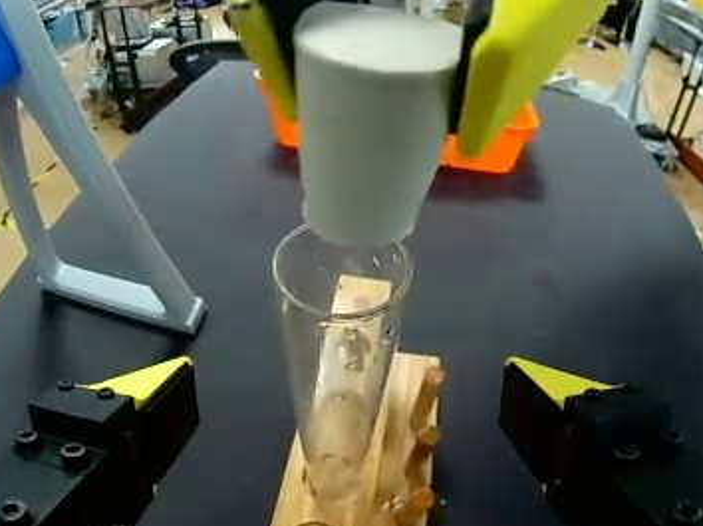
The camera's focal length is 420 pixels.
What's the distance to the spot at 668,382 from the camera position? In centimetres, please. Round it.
25cm

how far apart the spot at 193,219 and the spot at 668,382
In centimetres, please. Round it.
43cm

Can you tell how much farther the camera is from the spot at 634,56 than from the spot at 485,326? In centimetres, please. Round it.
143cm

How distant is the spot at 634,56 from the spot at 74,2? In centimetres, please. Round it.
502cm

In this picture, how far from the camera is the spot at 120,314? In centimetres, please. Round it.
30cm

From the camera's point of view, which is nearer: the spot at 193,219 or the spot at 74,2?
the spot at 193,219

